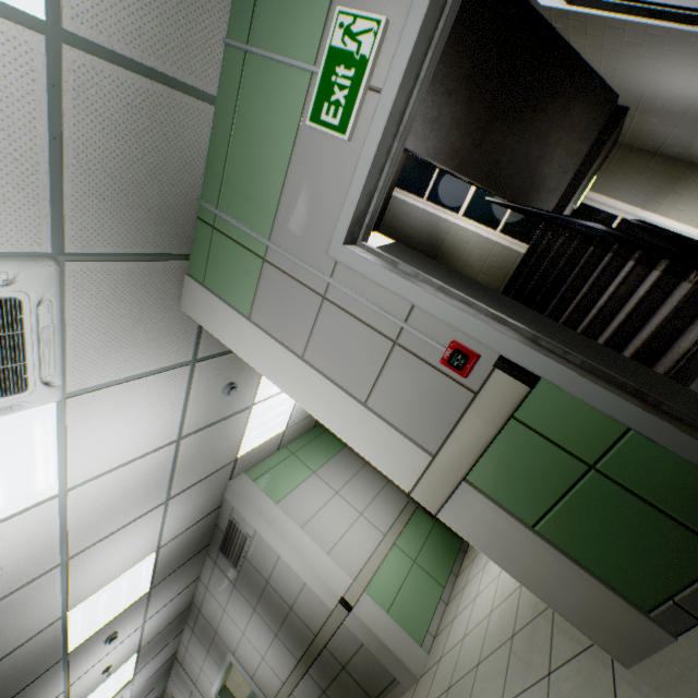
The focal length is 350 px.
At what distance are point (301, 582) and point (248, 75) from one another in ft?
17.7

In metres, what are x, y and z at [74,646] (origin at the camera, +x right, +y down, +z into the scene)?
(-3.27, 3.55, 4.16)

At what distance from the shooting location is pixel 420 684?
12.3 feet

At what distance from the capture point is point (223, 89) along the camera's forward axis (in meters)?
2.06

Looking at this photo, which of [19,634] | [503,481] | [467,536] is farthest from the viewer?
[19,634]

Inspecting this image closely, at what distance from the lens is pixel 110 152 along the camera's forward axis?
183 centimetres

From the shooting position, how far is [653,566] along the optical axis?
1413 millimetres

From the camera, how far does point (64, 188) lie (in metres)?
1.76

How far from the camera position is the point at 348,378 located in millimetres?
2031

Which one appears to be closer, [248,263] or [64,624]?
[248,263]

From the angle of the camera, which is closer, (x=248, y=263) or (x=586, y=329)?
(x=248, y=263)

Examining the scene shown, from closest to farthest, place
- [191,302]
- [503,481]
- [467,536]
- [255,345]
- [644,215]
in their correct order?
[503,481]
[467,536]
[255,345]
[191,302]
[644,215]

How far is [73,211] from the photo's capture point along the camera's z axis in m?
1.84

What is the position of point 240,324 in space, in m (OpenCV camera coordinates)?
(-0.74, -0.17, 2.39)

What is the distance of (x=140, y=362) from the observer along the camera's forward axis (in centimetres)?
271

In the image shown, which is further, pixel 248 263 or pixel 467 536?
pixel 248 263

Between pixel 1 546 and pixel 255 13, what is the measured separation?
3948 mm

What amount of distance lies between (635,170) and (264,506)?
788 centimetres

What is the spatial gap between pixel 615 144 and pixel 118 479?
8.40 metres

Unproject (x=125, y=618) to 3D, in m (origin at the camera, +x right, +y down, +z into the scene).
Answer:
(-3.09, 3.74, 4.83)

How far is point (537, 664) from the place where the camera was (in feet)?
6.97

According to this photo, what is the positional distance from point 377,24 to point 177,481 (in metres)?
4.37

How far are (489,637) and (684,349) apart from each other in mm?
2752
